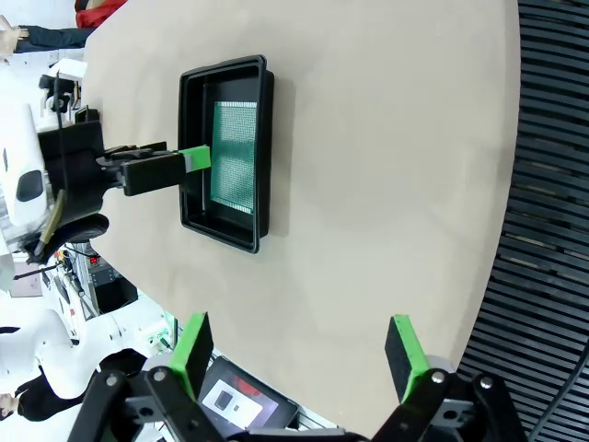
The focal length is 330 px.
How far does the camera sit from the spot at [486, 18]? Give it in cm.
17.0 centimeters

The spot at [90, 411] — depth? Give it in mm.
72 millimeters

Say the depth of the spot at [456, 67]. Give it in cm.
19.5 centimeters

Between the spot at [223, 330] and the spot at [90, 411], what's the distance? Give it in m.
0.384 meters

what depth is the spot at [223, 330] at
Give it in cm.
44.3 centimeters

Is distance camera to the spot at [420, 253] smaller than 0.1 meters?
no

